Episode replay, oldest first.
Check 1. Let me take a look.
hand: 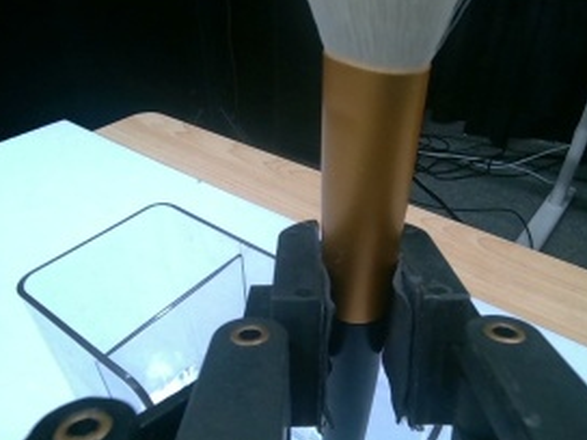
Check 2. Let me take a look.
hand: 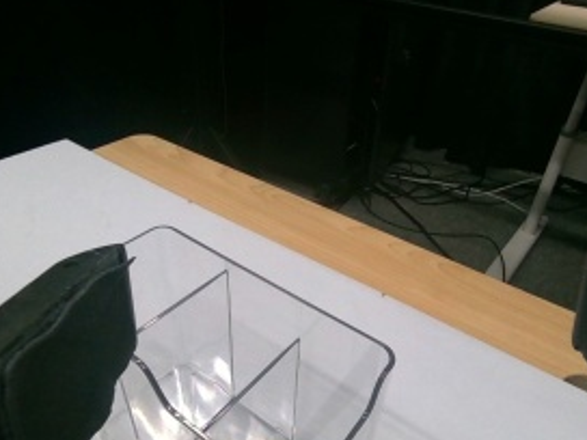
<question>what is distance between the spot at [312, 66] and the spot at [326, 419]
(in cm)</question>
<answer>140.8 centimeters</answer>
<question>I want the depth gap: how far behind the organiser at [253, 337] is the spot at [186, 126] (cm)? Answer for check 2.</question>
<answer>128.6 centimeters</answer>
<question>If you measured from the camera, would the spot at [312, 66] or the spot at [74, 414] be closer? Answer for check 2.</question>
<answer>The spot at [74, 414]</answer>
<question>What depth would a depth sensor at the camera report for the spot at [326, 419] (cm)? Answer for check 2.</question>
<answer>20.3 centimeters</answer>
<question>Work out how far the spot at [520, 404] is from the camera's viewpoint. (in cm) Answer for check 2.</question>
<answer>26.8 centimeters</answer>
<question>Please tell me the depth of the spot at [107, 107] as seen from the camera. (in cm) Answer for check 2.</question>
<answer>127.0 centimeters</answer>
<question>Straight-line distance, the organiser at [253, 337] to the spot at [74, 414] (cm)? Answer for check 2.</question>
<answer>15.1 centimeters</answer>
